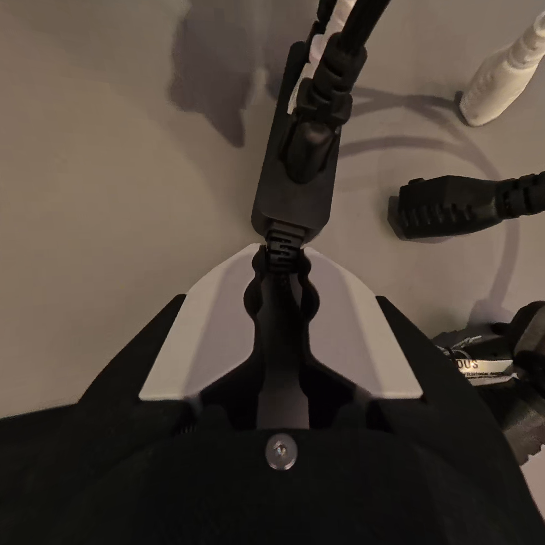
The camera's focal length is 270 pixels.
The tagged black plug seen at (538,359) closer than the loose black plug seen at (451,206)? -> Yes
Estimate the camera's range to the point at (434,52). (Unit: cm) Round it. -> 20 cm
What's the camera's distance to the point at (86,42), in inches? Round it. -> 7 in
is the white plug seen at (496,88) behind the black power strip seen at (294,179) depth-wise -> Yes
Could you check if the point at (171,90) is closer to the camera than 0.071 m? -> No
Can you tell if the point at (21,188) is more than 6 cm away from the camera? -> Yes
